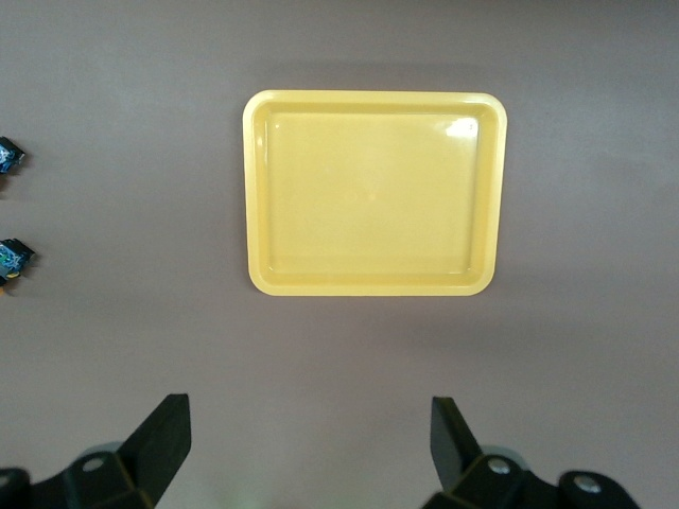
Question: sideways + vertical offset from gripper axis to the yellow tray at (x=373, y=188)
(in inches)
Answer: Move 2.3 inches to the right and 4.1 inches up.

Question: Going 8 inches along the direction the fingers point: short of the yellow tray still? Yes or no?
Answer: yes

